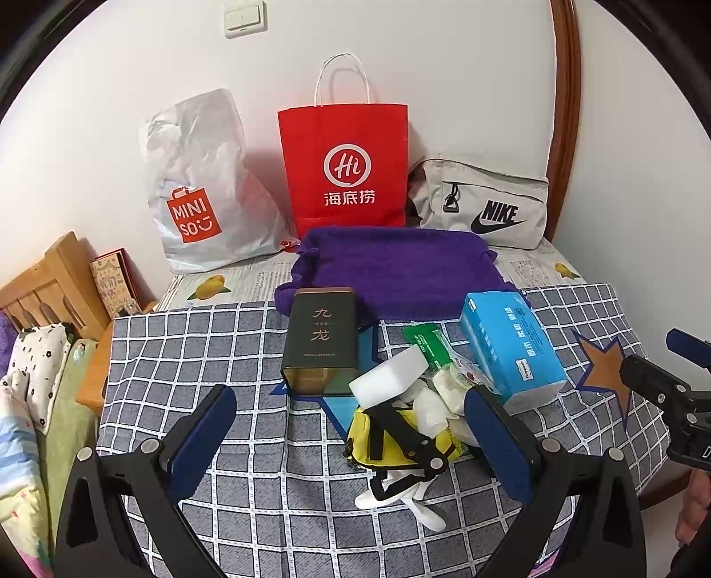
**Question:** Can you tell how far the dark tin located at 321,340 is from the camera in inches? A rough figure will do.
**Answer:** about 11 inches

**Question:** How far is the dark tin located at 321,340 to point 502,154 in inches? A rough figure will do.
**Answer:** about 26 inches

**Question:** Depth ordering question: the yellow pouch located at 359,441 in front of the purple towel located at 391,267 relative to the camera? Yes or no?
**Answer:** yes

**Question:** distance the yellow pouch located at 359,441 and the purple towel located at 391,267
[inches] A rough figure will do.
**Answer:** about 12 inches

**Question:** Which is further off, point 485,296 or point 502,154?
**Answer:** point 502,154

